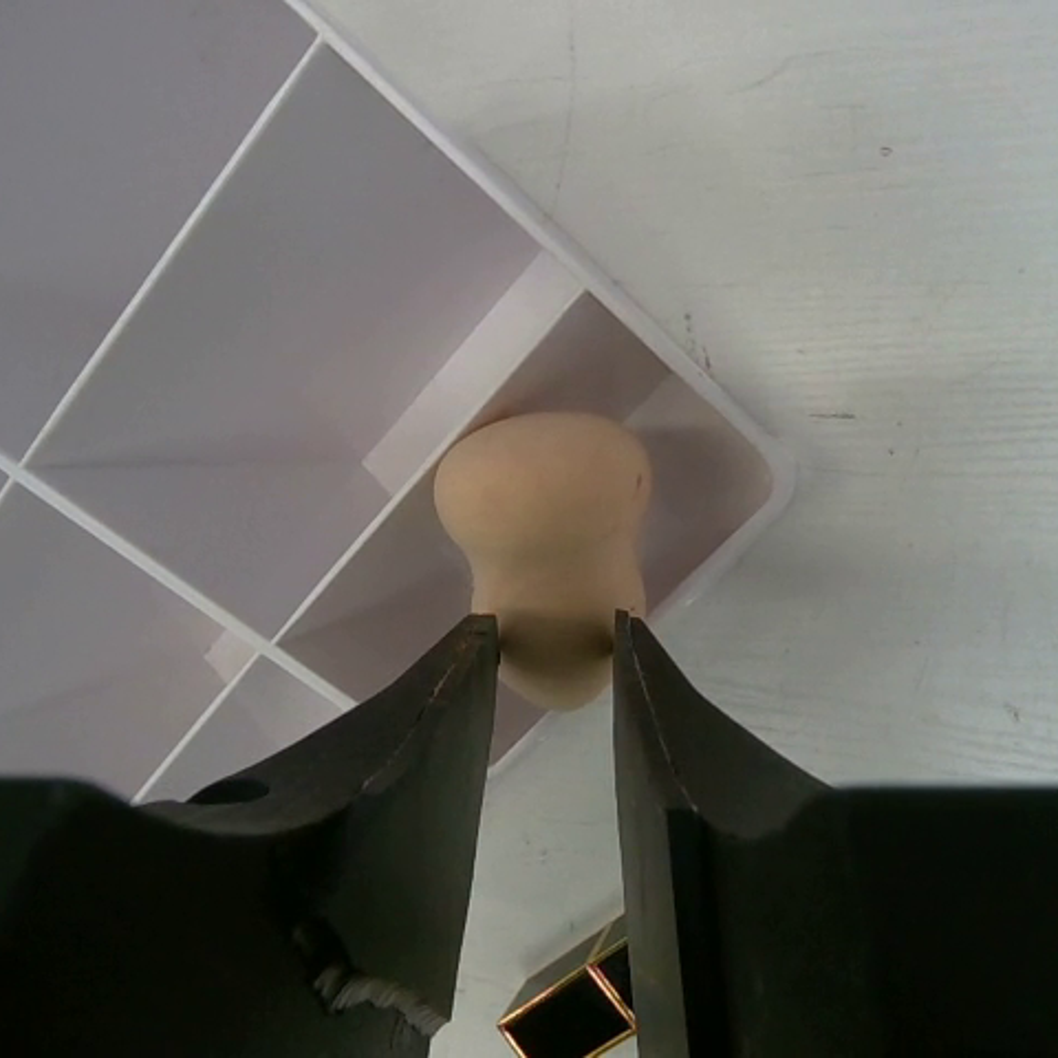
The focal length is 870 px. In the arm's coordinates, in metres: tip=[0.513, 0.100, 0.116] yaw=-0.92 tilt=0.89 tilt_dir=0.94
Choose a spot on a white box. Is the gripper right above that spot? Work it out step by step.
White box: pixel (170, 287)
Spot straight below the gripper: (552, 637)
Offset right in the picture ≈ -0.063 m
Offset up in the picture ≈ 0.059 m
Picture right, in the arm's axes = (cos(yaw), sin(yaw)) = (cos(-0.92), sin(-0.92)) = (0.606, -0.796)
Picture up, in the arm's axes = (-sin(yaw), cos(yaw)) = (0.796, 0.606)
Move = offset right * picture right + offset up * picture up = -0.063 * (0.606, -0.796) + 0.059 * (0.796, 0.606) = (0.009, 0.086) m
Target = tip + move = (0.513, 0.100) + (0.009, 0.086) = (0.522, 0.186) m
Length of the move = sqrt(0.009^2 + 0.086^2) = 0.086 m
Lined up (within 0.02 m)? 0.086 >= 0.02, so no
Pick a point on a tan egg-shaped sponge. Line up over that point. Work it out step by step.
Tan egg-shaped sponge: pixel (541, 519)
Spot straight below the gripper: (552, 637)
Offset right in the picture ≈ 0.000 m
Offset up in the picture ≈ 0.020 m
Picture right, in the arm's axes = (cos(yaw), sin(yaw)) = (cos(-0.92), sin(-0.92)) = (0.606, -0.796)
Picture up, in the arm's axes = (-sin(yaw), cos(yaw)) = (0.796, 0.606)
Move = offset right * picture right + offset up * picture up = 0.000 * (0.606, -0.796) + 0.020 * (0.796, 0.606) = (0.016, 0.012) m
Target = tip + move = (0.513, 0.100) + (0.016, 0.012) = (0.529, 0.112) m
Length of the move = sqrt(0.016^2 + 0.012^2) = 0.02000 m
Lined up to begin with (within 0.02 m)? 0.02000 >= 0.02, so no
